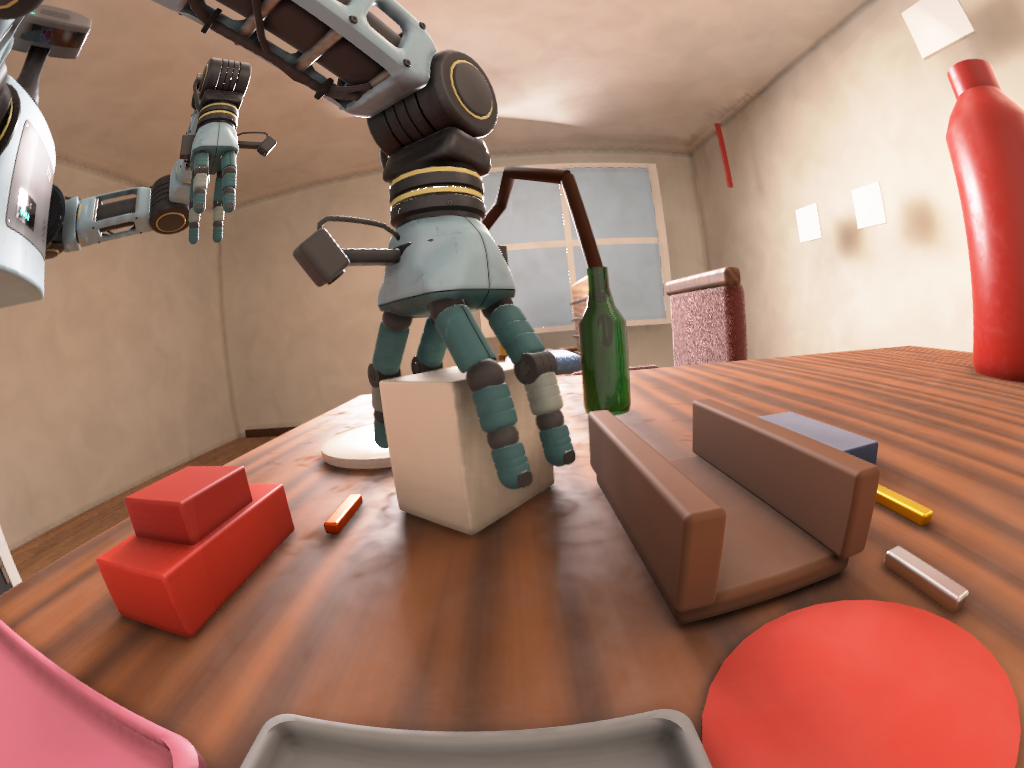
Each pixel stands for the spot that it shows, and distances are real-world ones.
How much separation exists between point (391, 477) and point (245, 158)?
3.904m

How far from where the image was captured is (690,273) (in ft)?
12.967

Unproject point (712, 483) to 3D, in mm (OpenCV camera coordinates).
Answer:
(124, 62, 231)

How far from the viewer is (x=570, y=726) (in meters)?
0.081

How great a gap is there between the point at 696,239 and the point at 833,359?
12.037ft

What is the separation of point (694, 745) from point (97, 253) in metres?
4.100

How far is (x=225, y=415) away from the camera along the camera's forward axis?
390.6 centimetres

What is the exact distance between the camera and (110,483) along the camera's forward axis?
212.4 cm

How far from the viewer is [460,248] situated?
20.9 cm

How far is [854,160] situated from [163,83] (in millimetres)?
4224

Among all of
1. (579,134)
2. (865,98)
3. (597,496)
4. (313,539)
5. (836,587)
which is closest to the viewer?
(836,587)

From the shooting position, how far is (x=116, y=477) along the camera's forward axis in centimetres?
220.3

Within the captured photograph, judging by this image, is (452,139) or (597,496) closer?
(452,139)

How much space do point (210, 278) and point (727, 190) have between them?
5.461 m

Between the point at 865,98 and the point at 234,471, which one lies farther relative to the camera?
the point at 865,98

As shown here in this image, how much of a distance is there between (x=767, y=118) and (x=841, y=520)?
11.811 ft

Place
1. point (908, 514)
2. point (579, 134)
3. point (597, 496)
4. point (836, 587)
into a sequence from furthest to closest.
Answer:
point (579, 134), point (597, 496), point (908, 514), point (836, 587)

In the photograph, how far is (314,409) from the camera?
160.99 inches

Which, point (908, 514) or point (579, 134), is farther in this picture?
point (579, 134)

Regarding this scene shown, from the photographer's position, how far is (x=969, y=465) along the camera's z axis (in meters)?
0.170

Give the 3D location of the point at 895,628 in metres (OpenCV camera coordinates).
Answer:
(0.139, 0.089, 0.084)

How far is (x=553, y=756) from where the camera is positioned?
78 mm

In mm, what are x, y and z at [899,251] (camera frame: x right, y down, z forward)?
(2128, -728, 1482)
